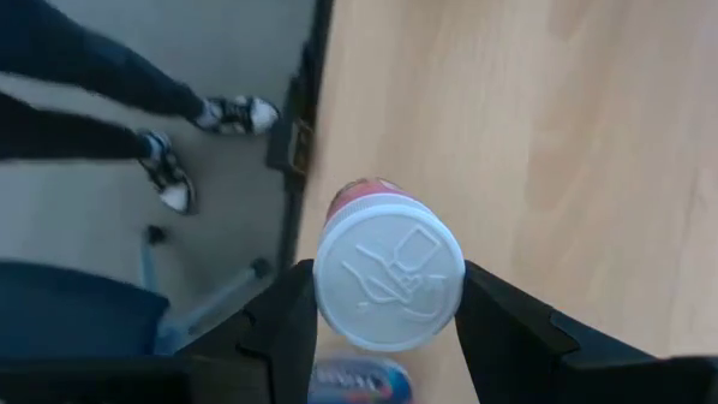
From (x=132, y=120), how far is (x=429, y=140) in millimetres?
1375

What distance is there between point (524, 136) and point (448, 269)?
5.79 inches

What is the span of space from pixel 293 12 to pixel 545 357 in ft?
4.580

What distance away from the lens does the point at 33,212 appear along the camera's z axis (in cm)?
135.2

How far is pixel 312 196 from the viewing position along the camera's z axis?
23.4 centimetres

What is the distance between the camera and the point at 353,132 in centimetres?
23.1

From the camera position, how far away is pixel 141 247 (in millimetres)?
1268

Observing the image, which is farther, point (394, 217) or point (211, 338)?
point (394, 217)

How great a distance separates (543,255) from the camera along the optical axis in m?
0.208

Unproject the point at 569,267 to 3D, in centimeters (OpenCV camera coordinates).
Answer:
(11.1, 3.5, 20.5)

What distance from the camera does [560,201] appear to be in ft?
0.684

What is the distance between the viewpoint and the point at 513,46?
218 mm

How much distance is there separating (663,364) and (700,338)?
15.29 inches

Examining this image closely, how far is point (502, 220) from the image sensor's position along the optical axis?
8.38 inches

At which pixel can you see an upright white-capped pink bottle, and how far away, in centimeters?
[389, 275], 9.5 centimeters

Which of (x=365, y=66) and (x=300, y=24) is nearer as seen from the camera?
(x=365, y=66)

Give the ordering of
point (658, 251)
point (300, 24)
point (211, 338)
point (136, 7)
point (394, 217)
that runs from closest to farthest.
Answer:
point (211, 338) < point (394, 217) < point (658, 251) < point (300, 24) < point (136, 7)

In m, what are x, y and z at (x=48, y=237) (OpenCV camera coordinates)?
(-1.092, 0.124, 1.333)
